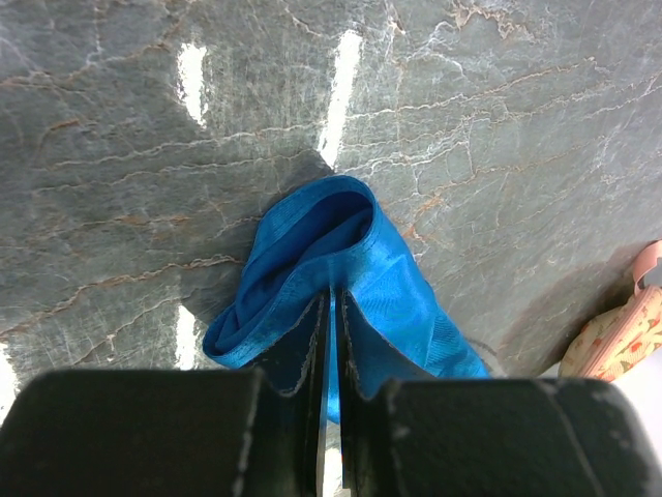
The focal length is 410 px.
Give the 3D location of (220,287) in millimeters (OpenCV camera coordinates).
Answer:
(-39, 12, 136)

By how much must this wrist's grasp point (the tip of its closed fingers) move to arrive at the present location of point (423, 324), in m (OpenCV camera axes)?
(0.042, 0.016, 0.039)

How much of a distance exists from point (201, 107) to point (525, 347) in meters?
0.369

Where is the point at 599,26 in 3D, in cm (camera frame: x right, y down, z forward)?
(11.1, -9.5, 16.9)

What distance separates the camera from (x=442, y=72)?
13.7 cm

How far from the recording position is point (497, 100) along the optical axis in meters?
0.160

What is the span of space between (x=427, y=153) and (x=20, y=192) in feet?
0.415

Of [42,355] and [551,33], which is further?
[551,33]

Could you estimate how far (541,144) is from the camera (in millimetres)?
196

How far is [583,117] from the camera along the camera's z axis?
0.669 feet

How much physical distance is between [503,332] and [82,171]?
306 millimetres

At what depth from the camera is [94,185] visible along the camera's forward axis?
3.81 inches

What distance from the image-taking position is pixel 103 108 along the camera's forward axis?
0.292ft

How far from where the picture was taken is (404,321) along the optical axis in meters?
0.180

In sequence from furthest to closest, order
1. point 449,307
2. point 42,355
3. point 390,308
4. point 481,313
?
point 481,313
point 449,307
point 390,308
point 42,355

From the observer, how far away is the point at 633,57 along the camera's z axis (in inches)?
7.79

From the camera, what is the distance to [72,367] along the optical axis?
0.399 feet

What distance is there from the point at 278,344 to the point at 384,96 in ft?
0.275

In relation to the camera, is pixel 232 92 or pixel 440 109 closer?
pixel 232 92

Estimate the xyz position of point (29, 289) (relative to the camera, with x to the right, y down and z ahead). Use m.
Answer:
(-0.078, 0.010, 0.102)

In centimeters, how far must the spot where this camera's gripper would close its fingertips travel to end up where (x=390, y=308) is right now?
3.2

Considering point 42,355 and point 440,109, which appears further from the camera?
point 440,109

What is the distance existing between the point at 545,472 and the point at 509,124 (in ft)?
0.559

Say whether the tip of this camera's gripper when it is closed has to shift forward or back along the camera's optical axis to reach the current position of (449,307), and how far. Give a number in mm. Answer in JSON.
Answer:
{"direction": "forward", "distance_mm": 89}

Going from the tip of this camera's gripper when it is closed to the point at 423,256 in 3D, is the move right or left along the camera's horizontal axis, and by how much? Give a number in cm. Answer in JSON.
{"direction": "right", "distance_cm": 4.3}

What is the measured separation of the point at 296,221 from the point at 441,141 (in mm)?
66

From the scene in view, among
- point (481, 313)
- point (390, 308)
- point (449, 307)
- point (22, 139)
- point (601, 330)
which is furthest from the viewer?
point (601, 330)
